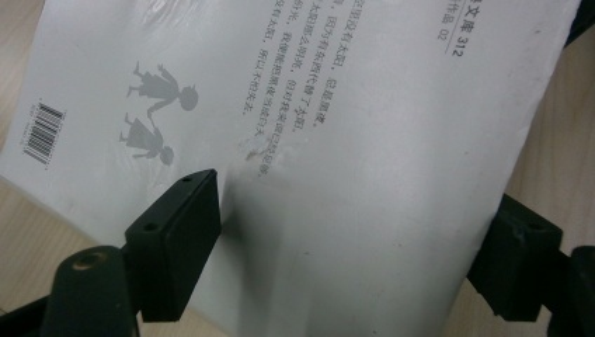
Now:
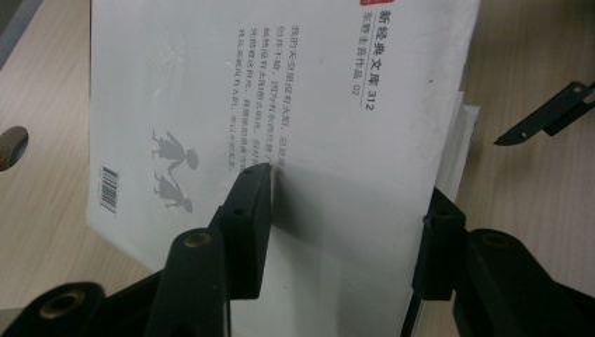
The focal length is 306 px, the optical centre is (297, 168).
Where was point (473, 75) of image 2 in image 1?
hidden
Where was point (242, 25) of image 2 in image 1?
out of view
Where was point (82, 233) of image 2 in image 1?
[10, 188]
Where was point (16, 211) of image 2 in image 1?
out of view
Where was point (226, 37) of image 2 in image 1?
out of view
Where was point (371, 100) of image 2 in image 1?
moved
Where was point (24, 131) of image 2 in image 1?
out of view
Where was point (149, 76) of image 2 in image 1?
out of view
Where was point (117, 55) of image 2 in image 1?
out of view
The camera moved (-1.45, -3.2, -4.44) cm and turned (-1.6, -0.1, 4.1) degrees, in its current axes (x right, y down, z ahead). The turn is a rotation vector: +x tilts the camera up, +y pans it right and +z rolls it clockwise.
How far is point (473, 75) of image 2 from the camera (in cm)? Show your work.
Same point in image 1: hidden, so can't triangulate
Depth ~ 20.9 cm
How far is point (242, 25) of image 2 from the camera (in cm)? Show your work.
Same point in image 1: out of view, so can't triangulate
Depth ~ 10.6 cm
